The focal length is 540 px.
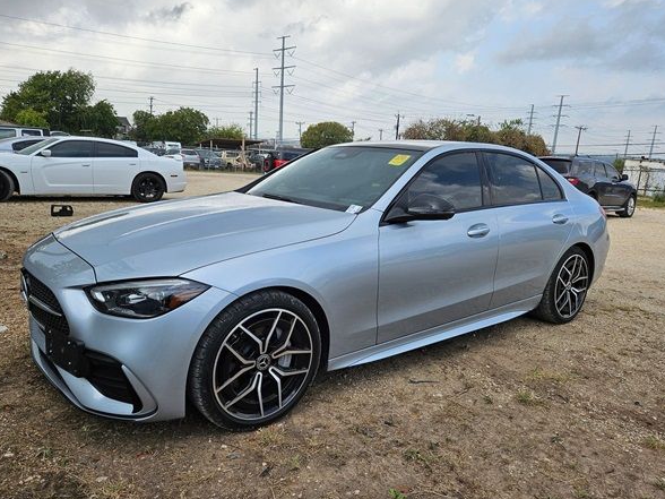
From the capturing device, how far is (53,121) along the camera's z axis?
231ft

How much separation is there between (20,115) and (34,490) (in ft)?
236

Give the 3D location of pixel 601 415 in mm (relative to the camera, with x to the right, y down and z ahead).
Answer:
(1532, 948, 3043)

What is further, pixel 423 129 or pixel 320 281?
pixel 423 129

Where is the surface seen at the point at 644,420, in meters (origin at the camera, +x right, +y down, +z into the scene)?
(1.77, 0.97, 3.03)

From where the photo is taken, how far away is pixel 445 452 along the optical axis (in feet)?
8.48

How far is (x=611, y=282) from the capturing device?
630 cm

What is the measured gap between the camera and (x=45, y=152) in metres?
10.4

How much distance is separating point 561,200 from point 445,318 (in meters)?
1.77

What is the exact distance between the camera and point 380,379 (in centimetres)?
333

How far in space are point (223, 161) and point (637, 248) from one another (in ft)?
118

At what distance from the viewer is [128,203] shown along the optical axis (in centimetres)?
1133

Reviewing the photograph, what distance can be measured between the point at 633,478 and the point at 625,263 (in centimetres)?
597

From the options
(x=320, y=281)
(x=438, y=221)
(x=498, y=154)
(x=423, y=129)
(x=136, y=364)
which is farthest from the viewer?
(x=423, y=129)

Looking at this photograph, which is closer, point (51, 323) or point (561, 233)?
point (51, 323)

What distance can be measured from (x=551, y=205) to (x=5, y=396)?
3989mm

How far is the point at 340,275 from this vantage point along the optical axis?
2.81 meters

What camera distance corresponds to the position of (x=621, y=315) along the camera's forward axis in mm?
4961

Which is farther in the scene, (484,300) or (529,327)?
(529,327)

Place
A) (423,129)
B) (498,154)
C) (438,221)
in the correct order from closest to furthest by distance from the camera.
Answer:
(438,221), (498,154), (423,129)

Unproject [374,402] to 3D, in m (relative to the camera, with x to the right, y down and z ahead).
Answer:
(0.24, 0.87, 3.04)

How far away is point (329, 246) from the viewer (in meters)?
2.82

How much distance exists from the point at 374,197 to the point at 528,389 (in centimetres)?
152
